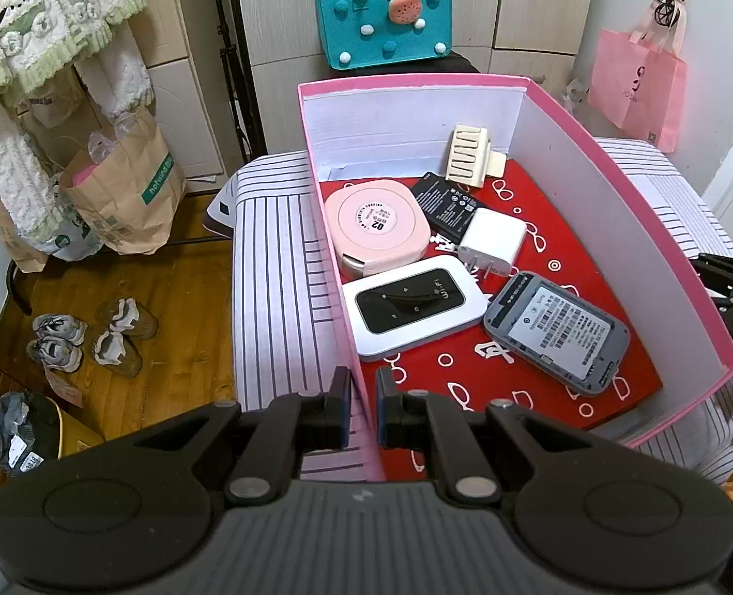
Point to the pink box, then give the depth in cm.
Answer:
(666, 256), 18.8 cm

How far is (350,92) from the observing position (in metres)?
0.273

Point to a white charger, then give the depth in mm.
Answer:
[492,241], 272 mm

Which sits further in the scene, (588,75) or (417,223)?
(588,75)

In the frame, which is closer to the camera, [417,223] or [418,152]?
[417,223]

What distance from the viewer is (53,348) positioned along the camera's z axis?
88.8 cm

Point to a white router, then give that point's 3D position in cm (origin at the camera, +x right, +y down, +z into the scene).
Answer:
[415,306], at (3.2, 0.6, 25.5)

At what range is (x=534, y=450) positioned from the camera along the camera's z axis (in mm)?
68

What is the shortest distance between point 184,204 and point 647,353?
55.00 inches

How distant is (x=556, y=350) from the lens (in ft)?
0.749

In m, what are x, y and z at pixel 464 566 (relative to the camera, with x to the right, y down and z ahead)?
(0.014, 0.037, 0.043)

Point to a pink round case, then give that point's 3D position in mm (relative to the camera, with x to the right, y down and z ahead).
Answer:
[376, 220], at (7, -56, 276)

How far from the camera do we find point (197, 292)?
1.082 metres

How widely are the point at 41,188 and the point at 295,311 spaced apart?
723mm

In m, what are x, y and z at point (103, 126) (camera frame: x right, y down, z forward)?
(-0.768, -0.494, 0.853)

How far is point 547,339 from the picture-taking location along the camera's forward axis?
23.5 centimetres

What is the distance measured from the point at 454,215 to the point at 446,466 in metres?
0.267

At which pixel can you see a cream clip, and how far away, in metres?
(469,156), 0.306 metres

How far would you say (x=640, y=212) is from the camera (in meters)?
0.205

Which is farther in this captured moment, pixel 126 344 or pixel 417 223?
pixel 126 344

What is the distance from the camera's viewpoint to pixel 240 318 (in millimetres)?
269

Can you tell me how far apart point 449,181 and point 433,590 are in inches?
12.80
